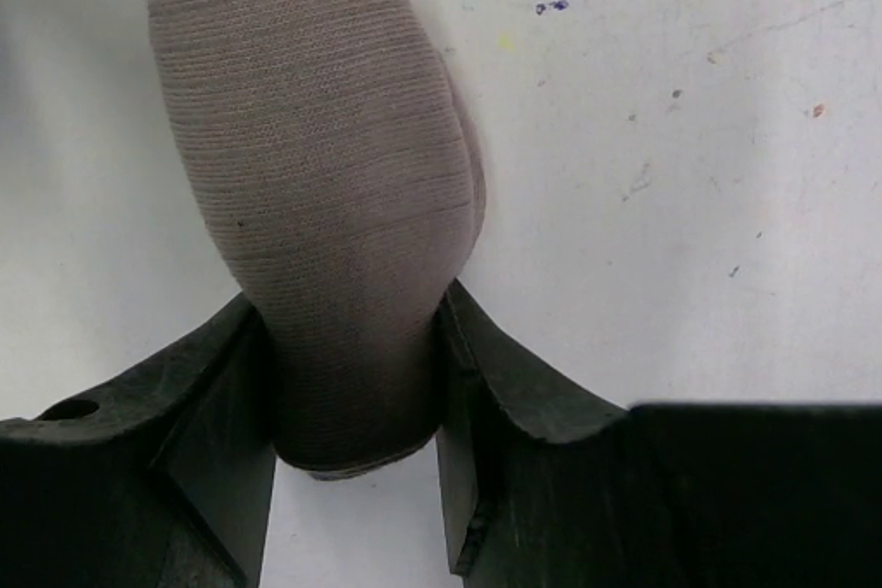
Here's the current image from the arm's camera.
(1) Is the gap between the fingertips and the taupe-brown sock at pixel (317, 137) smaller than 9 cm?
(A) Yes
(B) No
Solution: A
